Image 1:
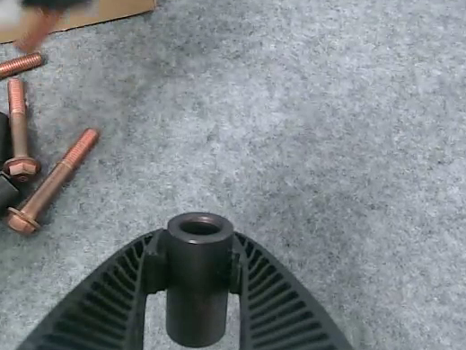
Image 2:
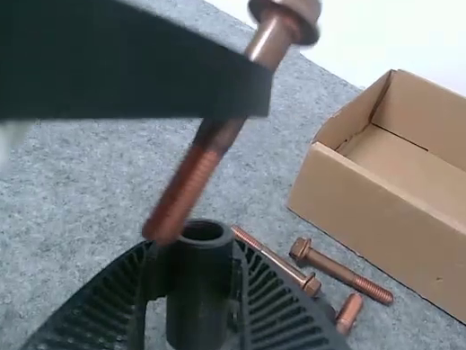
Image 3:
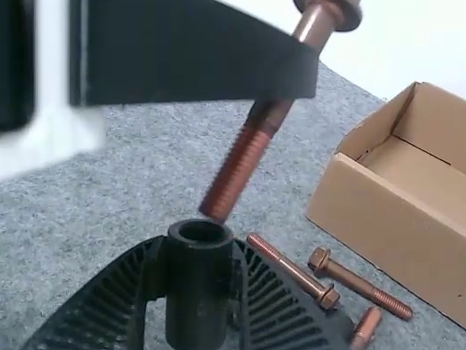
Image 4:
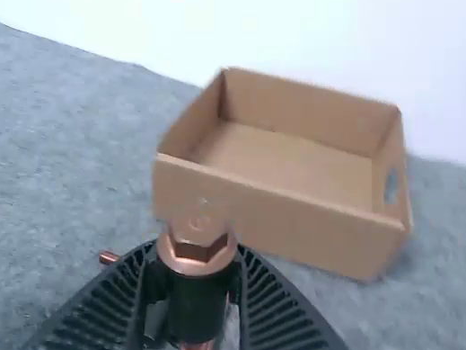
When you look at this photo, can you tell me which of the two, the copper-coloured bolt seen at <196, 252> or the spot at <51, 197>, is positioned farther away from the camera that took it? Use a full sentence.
Seen from the camera, of the copper-coloured bolt seen at <196, 252> and the spot at <51, 197> the further one is the spot at <51, 197>.
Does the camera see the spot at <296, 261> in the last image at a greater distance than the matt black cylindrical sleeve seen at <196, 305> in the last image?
Yes
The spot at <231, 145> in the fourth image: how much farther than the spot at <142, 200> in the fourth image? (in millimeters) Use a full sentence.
Relative to the camera, the spot at <231, 145> in the fourth image is deeper than the spot at <142, 200> in the fourth image by 77mm.
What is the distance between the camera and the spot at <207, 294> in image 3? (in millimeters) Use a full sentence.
The spot at <207, 294> in image 3 lies at roughly 121mm from the camera.
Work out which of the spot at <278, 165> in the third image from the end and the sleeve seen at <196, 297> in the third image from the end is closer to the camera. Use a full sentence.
Between the sleeve seen at <196, 297> in the third image from the end and the spot at <278, 165> in the third image from the end, the nearer to the camera turns out to be the sleeve seen at <196, 297> in the third image from the end.
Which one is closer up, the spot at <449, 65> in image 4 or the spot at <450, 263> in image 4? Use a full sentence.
The nearer to the camera, of the spot at <449, 65> in image 4 and the spot at <450, 263> in image 4, is the spot at <450, 263> in image 4.
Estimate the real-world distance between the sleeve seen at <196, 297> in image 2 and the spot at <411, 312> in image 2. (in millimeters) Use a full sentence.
Taking depth into account, the sleeve seen at <196, 297> in image 2 and the spot at <411, 312> in image 2 are 225mm apart.
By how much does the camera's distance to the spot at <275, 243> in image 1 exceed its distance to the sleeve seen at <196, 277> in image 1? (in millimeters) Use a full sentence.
Depth-wise, the spot at <275, 243> in image 1 exceeds the sleeve seen at <196, 277> in image 1 by 123mm.
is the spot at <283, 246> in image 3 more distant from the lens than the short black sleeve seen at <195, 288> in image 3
Yes
